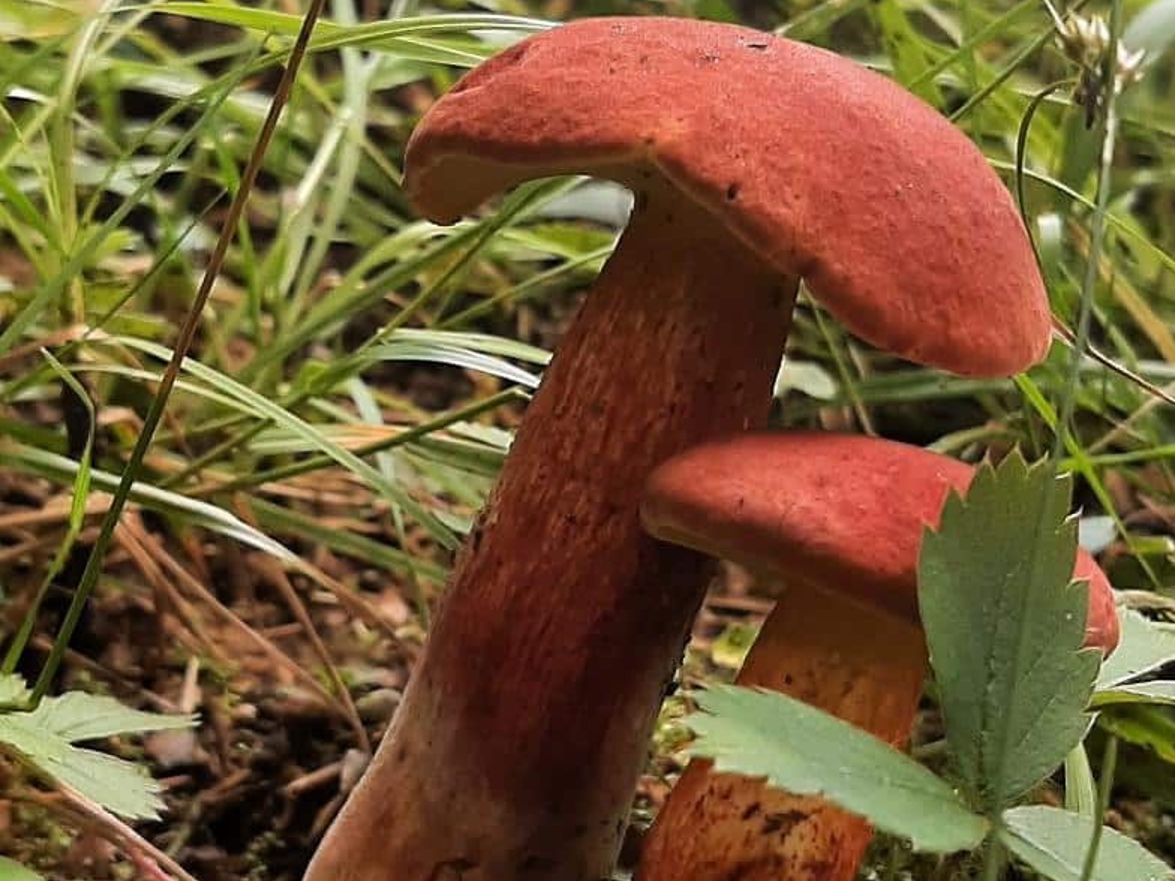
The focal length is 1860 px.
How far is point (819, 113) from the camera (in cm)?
19.0
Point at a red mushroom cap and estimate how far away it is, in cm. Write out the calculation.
Pixel: (763, 173)
Edge pixels: (466, 74), (1037, 271)
Apparent size = sqrt((1037 - 466)^2 + (271 - 74)^2) = 604 px
Actual size: about 6.2 cm
Distance = focal length * actual size / apparent size = 1860 * 6.2 / 604 = 19.1 cm
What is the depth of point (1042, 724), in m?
0.169
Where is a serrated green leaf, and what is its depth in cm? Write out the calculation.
Pixel: (1009, 627)
Edge pixels: (1004, 460), (1013, 797)
Apparent size = sqrt((1013 - 1004)^2 + (797 - 460)^2) = 337 px
Actual size: about 3.1 cm
Distance = focal length * actual size / apparent size = 1860 * 3.1 / 337 = 17.1 cm
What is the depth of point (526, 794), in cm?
22.0
